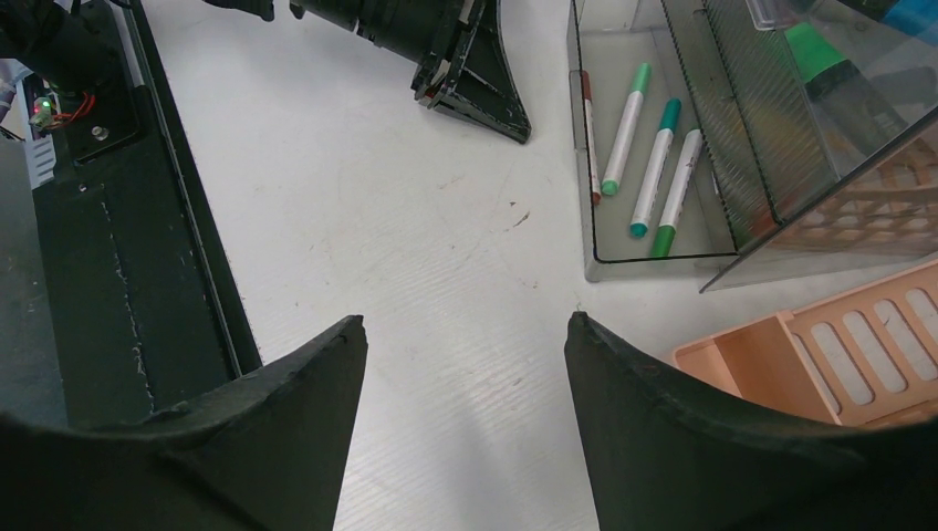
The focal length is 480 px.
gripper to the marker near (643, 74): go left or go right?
right
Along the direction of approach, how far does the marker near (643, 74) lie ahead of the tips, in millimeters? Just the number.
310
